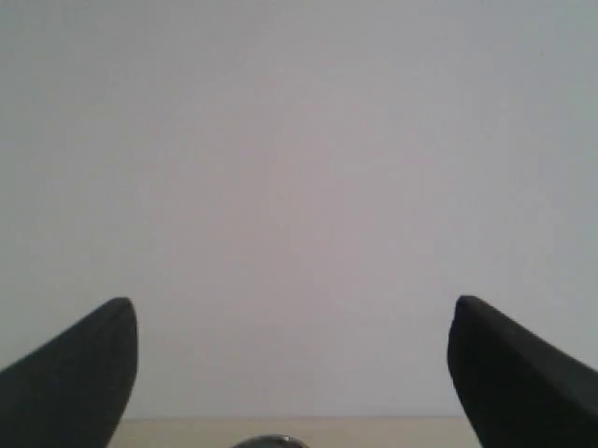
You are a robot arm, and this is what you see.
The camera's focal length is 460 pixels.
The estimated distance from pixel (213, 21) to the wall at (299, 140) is 17.9 centimetres.
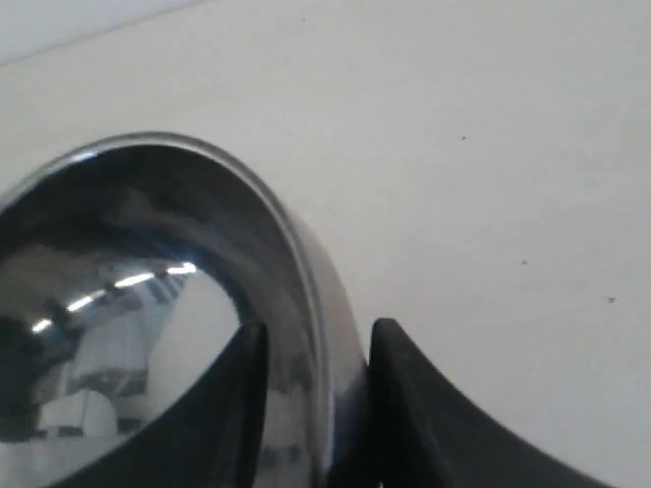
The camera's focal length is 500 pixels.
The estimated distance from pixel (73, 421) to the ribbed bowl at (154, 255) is 5.5 centimetres.
